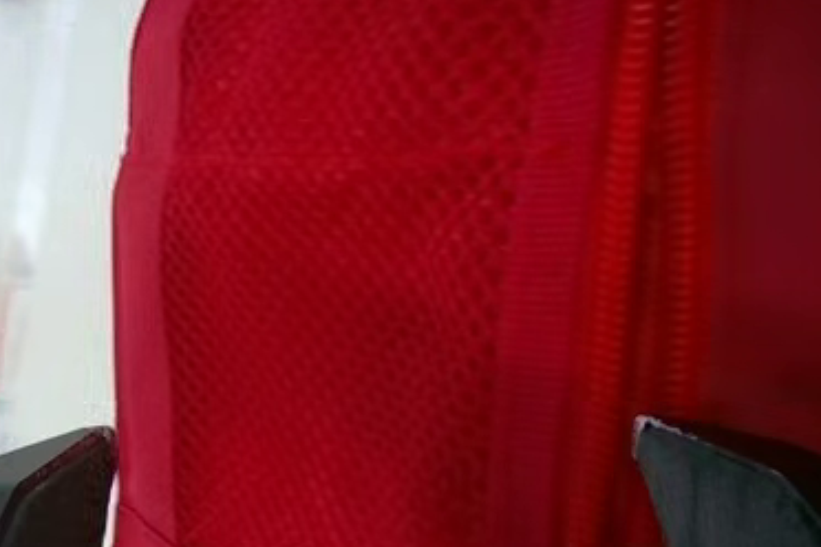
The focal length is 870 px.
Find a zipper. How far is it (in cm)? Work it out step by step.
Location: (645, 290)
Endpoints: (588, 290), (704, 304)
Size in pixels = √((704 - 588)² + (304 - 290)²) = 117 px
True size ≈ 1.2 cm
Distance = focal length · true size / size in pixels = 870 · 1.2 / 117 = 8.9 cm
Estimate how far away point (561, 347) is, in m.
0.10
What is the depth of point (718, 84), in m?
0.09
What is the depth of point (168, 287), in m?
0.19
